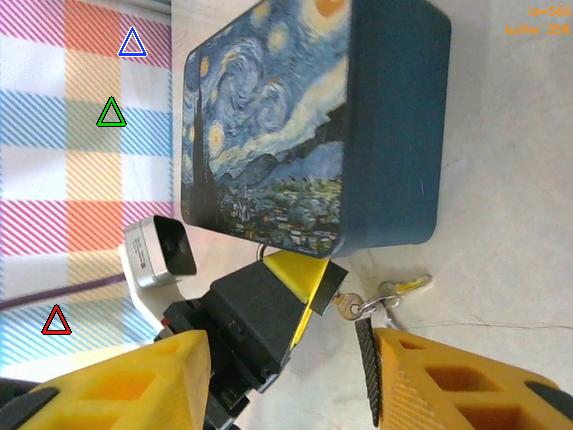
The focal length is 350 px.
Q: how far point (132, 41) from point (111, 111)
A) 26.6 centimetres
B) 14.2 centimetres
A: B
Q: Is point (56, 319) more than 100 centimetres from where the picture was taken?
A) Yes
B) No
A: B
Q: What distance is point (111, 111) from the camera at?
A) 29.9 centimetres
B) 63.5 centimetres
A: B
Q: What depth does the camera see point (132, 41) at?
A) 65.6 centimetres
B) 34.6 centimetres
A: A
